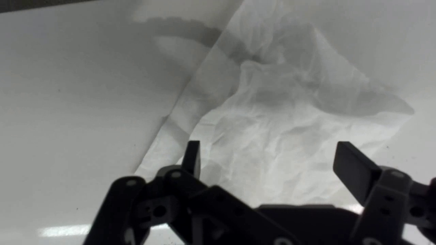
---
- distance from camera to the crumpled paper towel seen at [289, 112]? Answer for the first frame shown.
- Looks like 0.192 m.
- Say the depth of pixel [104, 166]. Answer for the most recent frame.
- Roughly 0.208 m from the viewpoint.
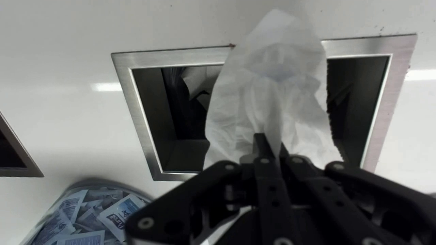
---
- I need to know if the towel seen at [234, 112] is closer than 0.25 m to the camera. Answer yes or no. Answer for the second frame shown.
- yes
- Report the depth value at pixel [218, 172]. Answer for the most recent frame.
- Pixel [218, 172] sits about 0.115 m away.
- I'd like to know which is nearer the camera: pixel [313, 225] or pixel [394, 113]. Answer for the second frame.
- Pixel [313, 225] is closer.
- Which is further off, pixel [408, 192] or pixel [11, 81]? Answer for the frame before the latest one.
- The more distant is pixel [11, 81].
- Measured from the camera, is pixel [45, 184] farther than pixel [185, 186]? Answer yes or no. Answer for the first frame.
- yes
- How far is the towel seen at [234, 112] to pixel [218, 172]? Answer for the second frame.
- Somewhere around 0.072 m.
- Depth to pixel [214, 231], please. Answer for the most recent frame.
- The camera is 0.111 m from pixel [214, 231].
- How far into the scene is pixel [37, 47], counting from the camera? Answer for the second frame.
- The camera is 0.271 m from pixel [37, 47].
